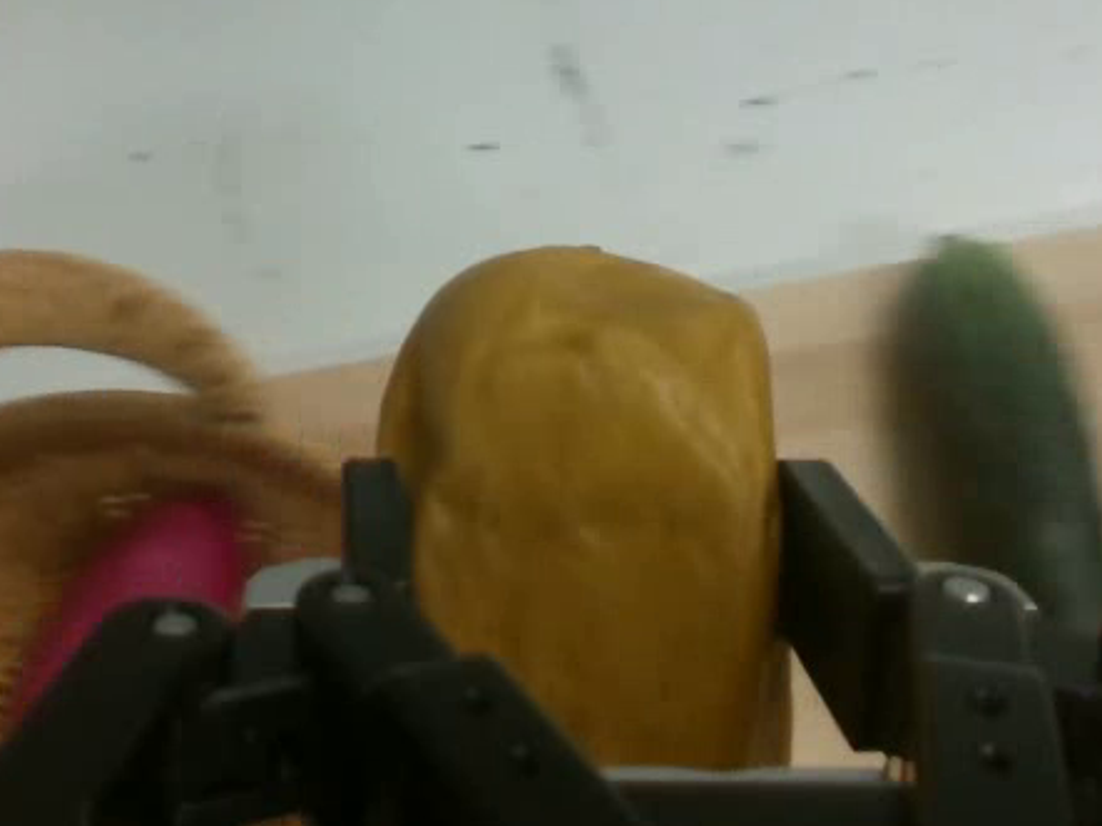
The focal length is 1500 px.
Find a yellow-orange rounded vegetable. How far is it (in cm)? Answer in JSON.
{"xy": [575, 419], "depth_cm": 16.6}
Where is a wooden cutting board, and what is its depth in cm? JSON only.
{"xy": [824, 324], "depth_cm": 42.6}
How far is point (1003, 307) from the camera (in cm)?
38.4
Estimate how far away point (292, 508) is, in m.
0.397
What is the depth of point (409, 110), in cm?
49.4
